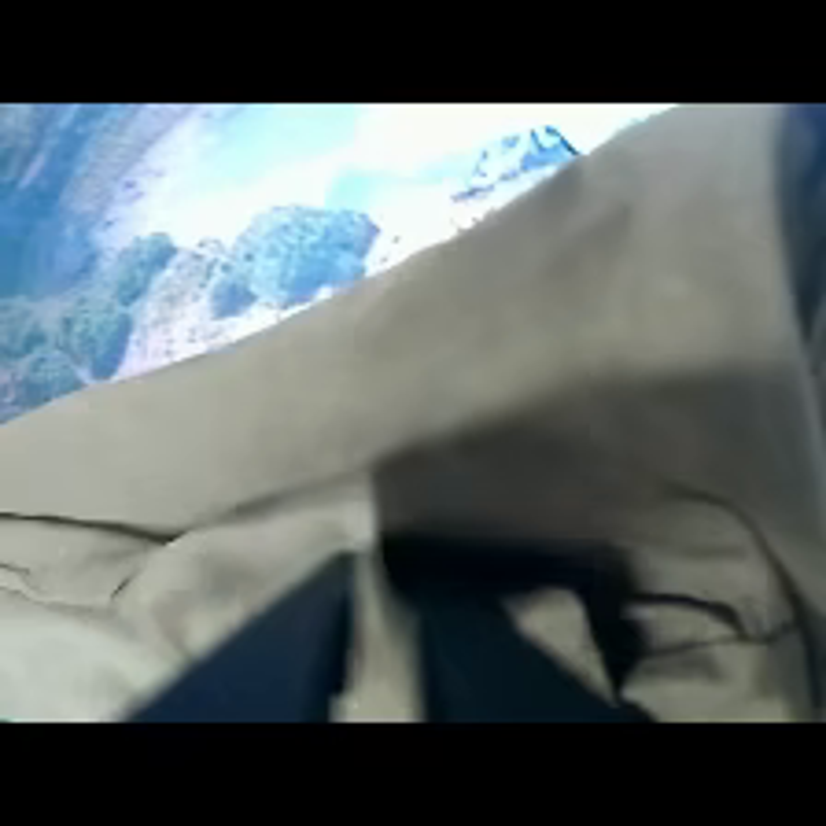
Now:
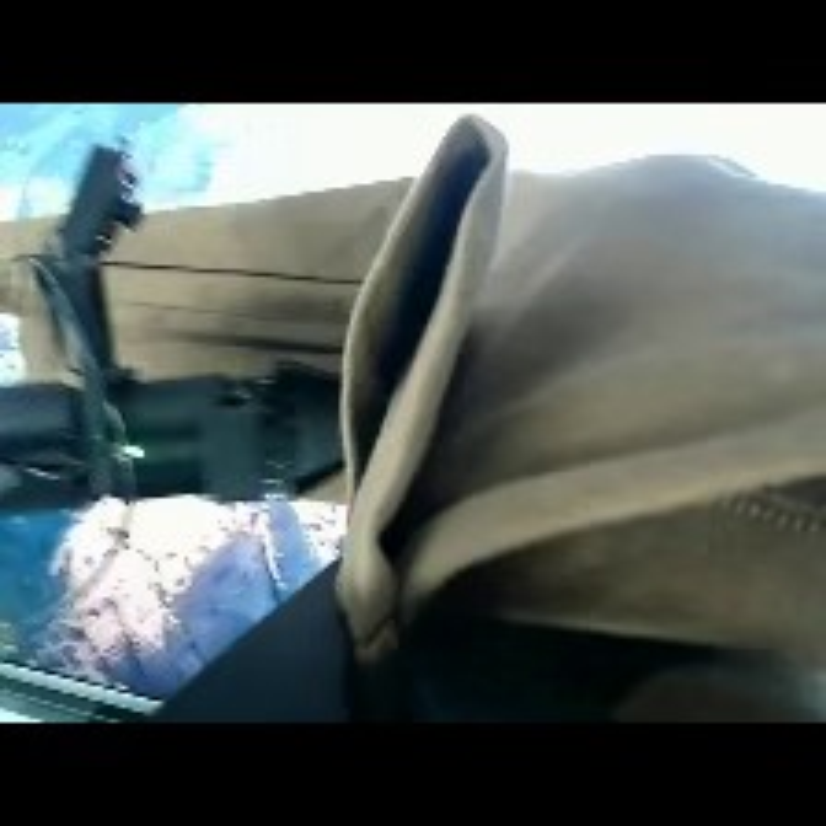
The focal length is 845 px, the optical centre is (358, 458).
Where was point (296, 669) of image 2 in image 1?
on the gripper
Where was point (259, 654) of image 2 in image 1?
on the gripper
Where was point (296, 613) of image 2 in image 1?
on the gripper
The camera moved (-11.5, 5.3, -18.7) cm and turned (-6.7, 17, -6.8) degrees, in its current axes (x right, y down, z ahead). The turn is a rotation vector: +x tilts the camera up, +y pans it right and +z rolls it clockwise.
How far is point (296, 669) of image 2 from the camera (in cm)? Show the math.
Same point in image 1: it moves with the camera, so can't triangulate
Depth by eye ≈ 11.2 cm
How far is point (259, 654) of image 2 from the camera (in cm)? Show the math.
Same point in image 1: it moves with the camera, so can't triangulate
Depth by eye ≈ 11.8 cm
